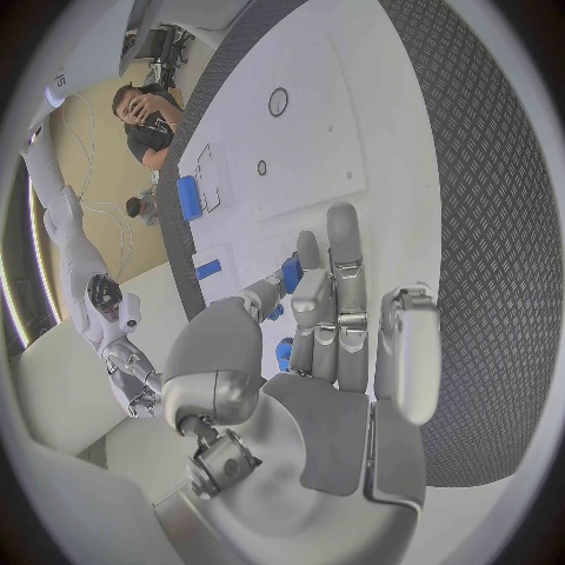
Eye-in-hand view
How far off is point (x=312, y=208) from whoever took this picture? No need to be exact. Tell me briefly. Point (x=312, y=208) sits about 127 mm away.
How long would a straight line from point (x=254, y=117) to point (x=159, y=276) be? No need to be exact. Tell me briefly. About 1199 mm apart.
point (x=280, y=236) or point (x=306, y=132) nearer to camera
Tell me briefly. Looks like point (x=306, y=132).
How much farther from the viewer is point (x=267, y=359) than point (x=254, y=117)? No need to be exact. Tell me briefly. Just about 139 mm.
